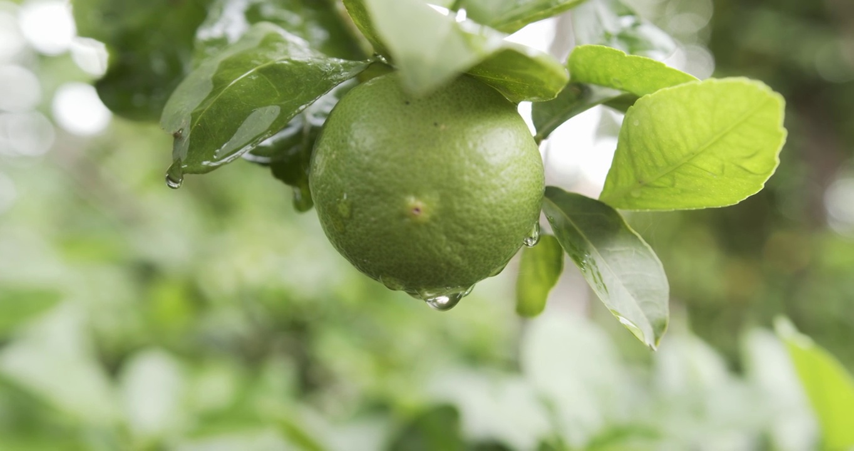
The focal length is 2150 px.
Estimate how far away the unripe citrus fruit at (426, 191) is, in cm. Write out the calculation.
Edge pixels: (308, 187), (544, 187)
Real size ≈ 4.5 cm
Size in the image = 544 − 308 = 236 px
Depth = focal length × real size ÷ size in the image = 2150 × 4.5 ÷ 236 = 41.0 cm
